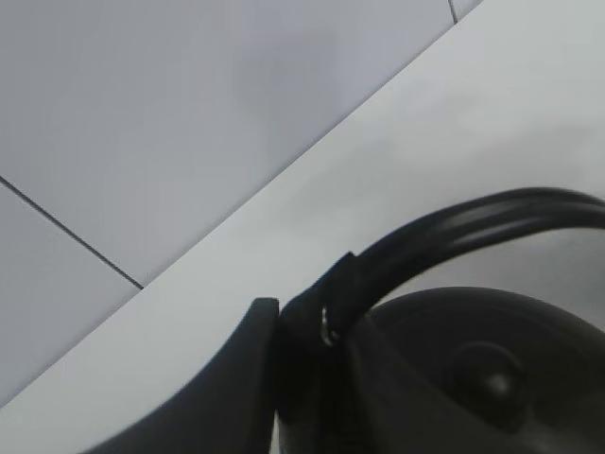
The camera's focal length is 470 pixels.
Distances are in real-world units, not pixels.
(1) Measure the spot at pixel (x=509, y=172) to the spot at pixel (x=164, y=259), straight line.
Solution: 30.0 centimeters
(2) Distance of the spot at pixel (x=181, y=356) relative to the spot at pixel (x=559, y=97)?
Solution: 33.8 centimeters
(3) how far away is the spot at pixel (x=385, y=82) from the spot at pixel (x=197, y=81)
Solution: 19.5 centimeters
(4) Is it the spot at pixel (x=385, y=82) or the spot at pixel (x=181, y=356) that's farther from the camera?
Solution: the spot at pixel (x=385, y=82)
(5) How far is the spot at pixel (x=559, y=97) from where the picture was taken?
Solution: 34.3 centimeters
